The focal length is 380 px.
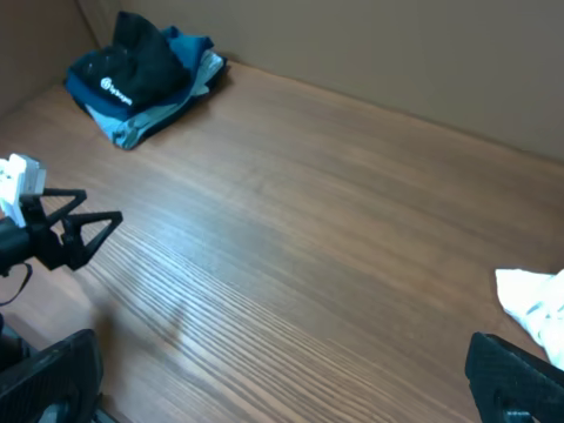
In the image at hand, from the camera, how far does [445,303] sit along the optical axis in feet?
1.81

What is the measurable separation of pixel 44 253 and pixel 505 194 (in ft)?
2.33

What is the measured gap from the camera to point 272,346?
53.5 centimetres

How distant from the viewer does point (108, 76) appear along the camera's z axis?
2.583ft

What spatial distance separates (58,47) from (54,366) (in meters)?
1.13

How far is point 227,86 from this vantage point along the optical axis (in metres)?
0.91

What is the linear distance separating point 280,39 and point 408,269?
56.9 centimetres

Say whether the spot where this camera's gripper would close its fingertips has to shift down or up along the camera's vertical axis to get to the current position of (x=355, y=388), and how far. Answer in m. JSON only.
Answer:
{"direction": "down", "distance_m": 0.196}

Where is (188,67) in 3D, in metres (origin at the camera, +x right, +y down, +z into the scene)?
(-0.202, -0.312, 0.827)

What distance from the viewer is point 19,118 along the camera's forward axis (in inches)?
35.46

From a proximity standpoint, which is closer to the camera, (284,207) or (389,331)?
(389,331)

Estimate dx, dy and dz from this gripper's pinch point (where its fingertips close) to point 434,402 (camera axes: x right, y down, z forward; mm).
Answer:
(191, 208, 381)

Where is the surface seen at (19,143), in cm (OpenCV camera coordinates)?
(-57.6, -14.8, 84.5)

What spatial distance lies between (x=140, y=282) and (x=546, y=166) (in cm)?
74.9

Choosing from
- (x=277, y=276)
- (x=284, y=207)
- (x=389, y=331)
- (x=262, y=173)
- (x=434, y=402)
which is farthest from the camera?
(x=262, y=173)

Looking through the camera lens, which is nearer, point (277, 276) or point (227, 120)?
point (277, 276)

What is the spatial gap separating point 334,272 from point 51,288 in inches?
17.93

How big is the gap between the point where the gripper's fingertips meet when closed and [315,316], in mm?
479

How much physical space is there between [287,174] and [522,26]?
0.44 metres

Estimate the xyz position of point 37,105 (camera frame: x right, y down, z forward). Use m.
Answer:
(-0.591, -0.257, 0.928)

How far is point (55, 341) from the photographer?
566 mm

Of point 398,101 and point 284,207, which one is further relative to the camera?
point 398,101

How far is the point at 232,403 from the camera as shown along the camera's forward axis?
49.5 cm

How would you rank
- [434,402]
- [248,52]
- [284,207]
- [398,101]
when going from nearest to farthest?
[434,402] → [284,207] → [398,101] → [248,52]

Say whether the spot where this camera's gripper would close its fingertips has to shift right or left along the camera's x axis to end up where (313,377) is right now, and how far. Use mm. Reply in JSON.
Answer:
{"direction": "right", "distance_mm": 39}

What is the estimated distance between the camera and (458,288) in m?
0.56

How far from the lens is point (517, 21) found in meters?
0.56
